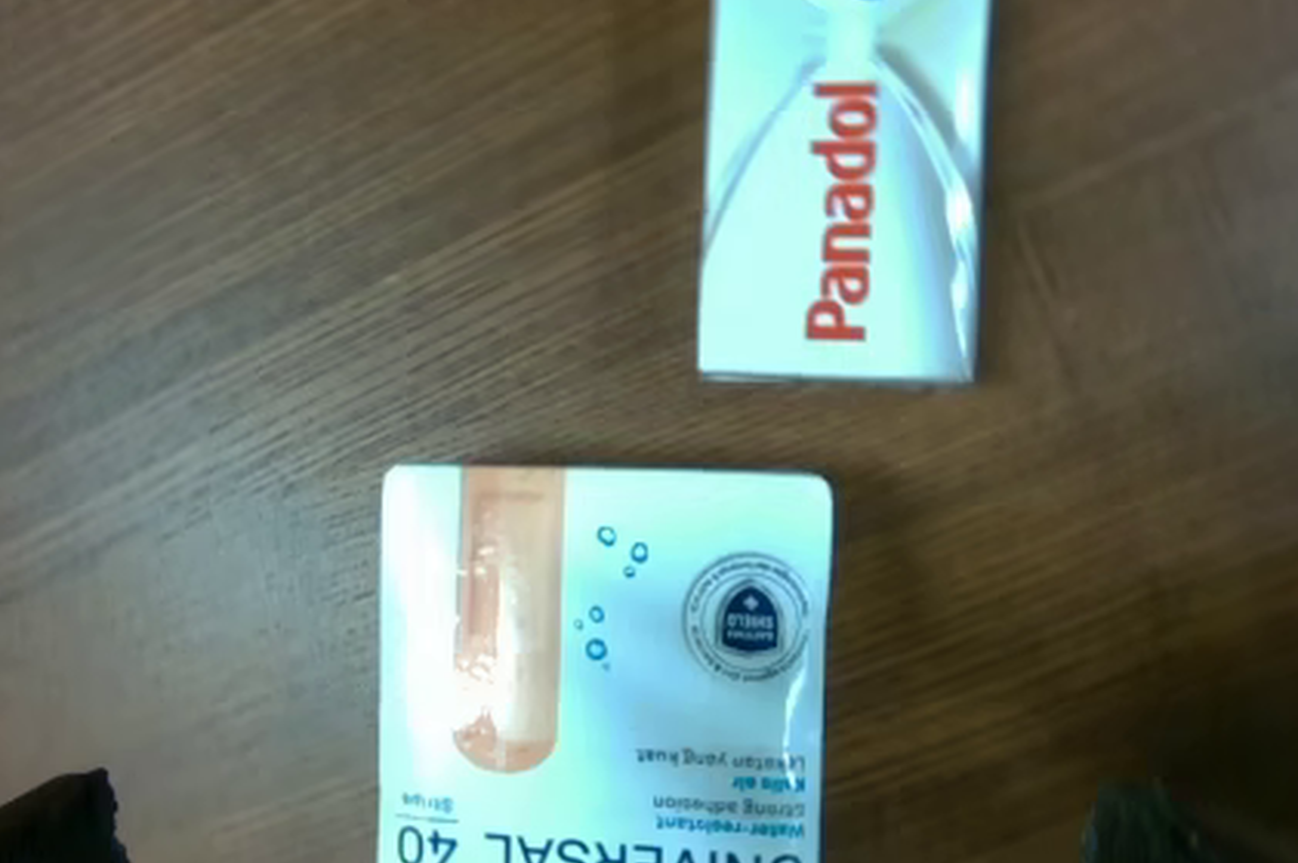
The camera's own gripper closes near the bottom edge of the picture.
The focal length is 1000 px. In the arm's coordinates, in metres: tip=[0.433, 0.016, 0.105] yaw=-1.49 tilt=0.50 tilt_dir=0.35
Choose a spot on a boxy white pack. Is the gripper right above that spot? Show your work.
Boxy white pack: pixel (599, 593)
Going straight down, the gripper lands at: (667, 675)
Gap right in the picture ≈ -0.012 m
Gap up in the picture ≈ 0.014 m
Picture right, in the arm's axes = (cos(yaw), sin(yaw)) = (cos(-1.49), sin(-1.49)) = (0.081, -0.997)
Picture up, in the arm's axes = (-sin(yaw), cos(yaw)) = (0.997, 0.081)
Move = gap right × picture right + gap up × picture up = -0.012 × (0.081, -0.997) + 0.014 × (0.997, 0.081) = (0.013, 0.013) m
Goal = tip + move = (0.433, 0.016) + (0.013, 0.013) = (0.446, 0.029) m
Distance to move = √(0.013² + 0.013²) = 0.018 m
Lined up (within 0.02 m)? 0.018 < 0.02, so yes
